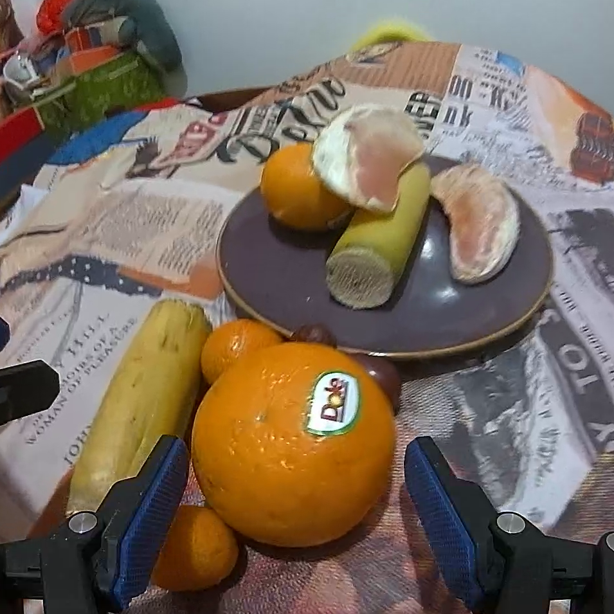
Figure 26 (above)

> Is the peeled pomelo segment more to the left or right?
Right
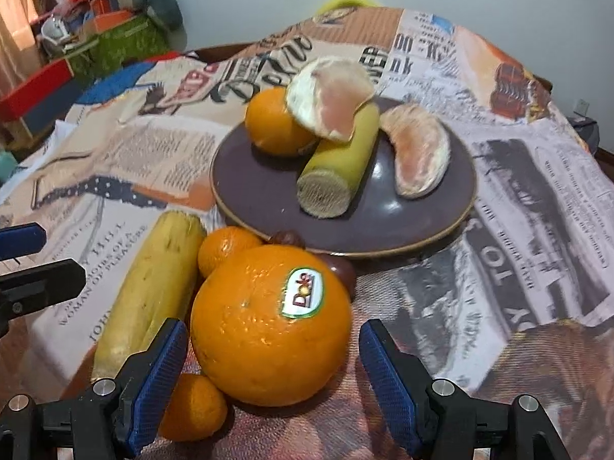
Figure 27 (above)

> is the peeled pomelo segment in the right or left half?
Right
